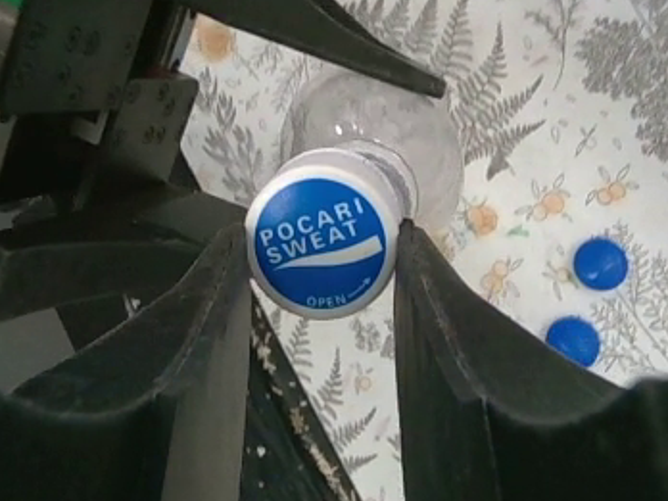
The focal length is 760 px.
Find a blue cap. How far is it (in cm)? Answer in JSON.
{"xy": [599, 262], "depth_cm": 42.8}
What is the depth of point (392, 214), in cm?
13.7
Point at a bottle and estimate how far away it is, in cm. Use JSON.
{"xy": [340, 175], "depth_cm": 13.7}
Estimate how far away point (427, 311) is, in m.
0.099
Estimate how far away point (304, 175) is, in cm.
13.8
